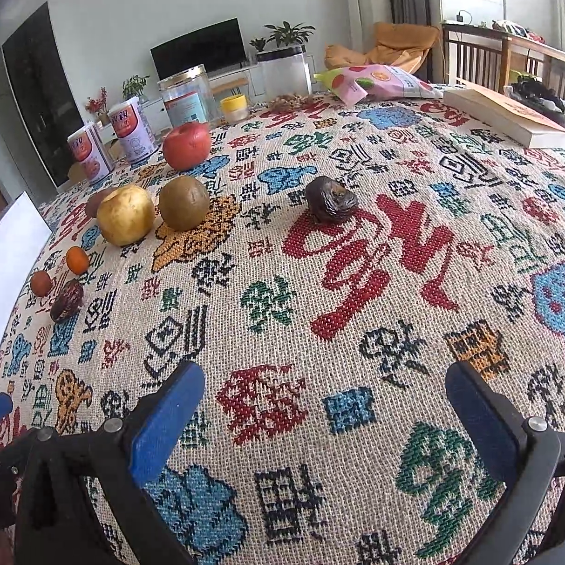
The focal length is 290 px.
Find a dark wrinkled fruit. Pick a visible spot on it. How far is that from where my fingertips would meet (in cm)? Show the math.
Where the fingertips would meet: pixel (324, 358), depth ≈ 12.9 cm
Dark wrinkled fruit: pixel (332, 204), depth ≈ 19.5 cm
Forward = object depth - fingertip depth = 19.5 - 12.9 = 6.6 cm
Right of the fingertips ≈ 0.6 cm
Down from the fingertips ≈ -8.9 cm
Distance = sqrt(forward^2 + right^2 + down^2) = sqrt(6.6^2 + 0.6^2 + (-8.9)^2) = 11.1 cm
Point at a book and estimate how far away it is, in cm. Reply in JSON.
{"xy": [511, 118], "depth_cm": 27.7}
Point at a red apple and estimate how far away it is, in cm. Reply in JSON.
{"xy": [187, 145], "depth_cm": 29.4}
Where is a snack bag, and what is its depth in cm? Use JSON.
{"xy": [382, 82], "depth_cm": 37.3}
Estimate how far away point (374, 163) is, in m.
0.265
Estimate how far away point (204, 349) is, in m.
0.156
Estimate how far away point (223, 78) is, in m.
1.997
